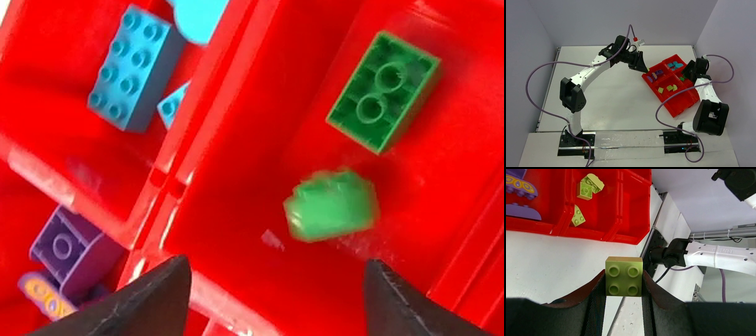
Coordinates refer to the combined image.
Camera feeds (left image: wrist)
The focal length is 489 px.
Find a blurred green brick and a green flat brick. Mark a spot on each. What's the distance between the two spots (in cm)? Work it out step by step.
Blurred green brick: at (332, 206), depth ≈ 21.4 cm
Green flat brick: at (384, 91), depth ≈ 22.0 cm
Difference in the image plane ≈ 5.7 cm
Depth difference = 22.0 - 21.4 = 0.6 cm
Straight-line distance = √(difference in the image plane² + depth difference²) = √(5.7² + 0.6²) = 5.7 cm
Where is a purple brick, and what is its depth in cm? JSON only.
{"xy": [72, 247], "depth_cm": 27.0}
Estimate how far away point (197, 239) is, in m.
0.21
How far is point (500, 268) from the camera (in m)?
0.16
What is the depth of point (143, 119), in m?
0.28
